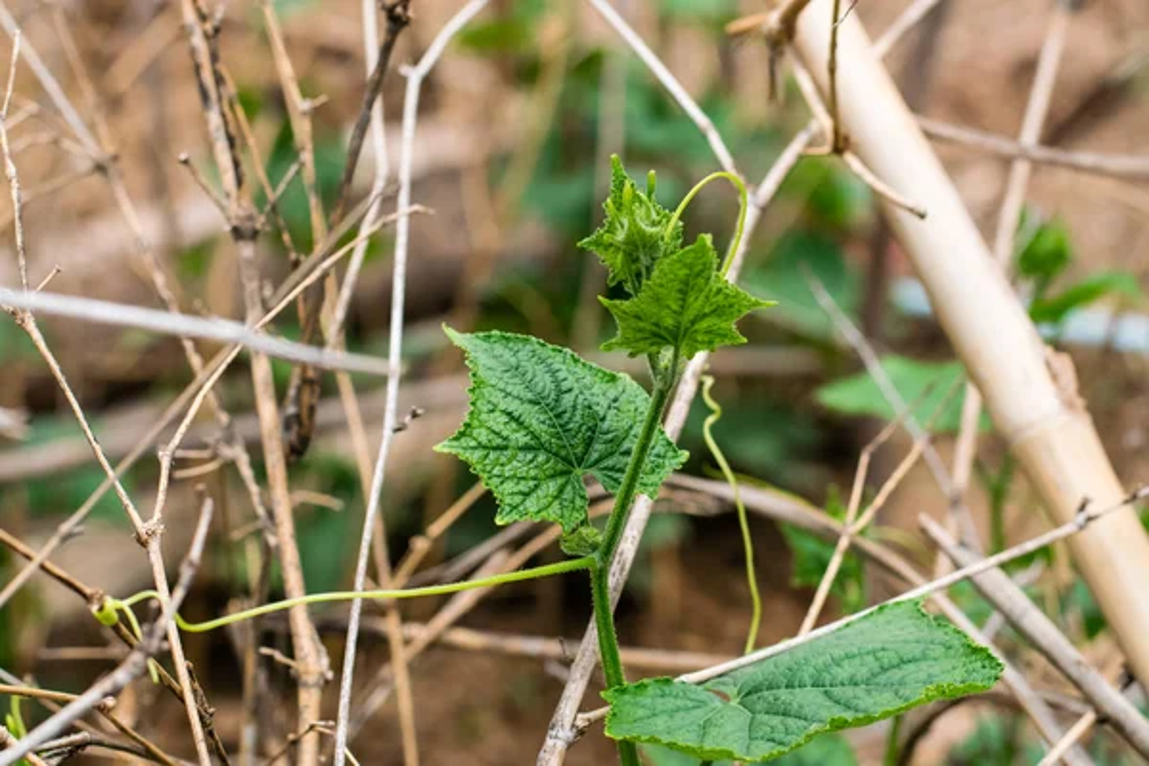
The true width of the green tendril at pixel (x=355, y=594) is 0.002 m.
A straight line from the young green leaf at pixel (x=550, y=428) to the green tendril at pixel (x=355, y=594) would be 0.069 m long.
